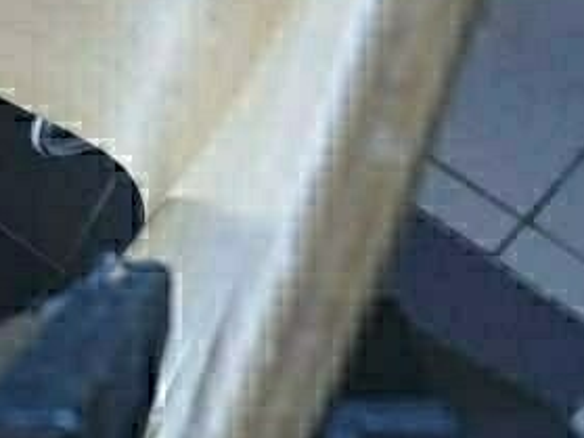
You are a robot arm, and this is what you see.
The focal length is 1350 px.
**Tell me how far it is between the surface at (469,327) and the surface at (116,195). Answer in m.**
It comes to 0.287 m.

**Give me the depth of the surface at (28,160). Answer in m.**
Depth: 1.059 m.

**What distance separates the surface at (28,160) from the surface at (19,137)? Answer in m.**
It comes to 0.020 m.

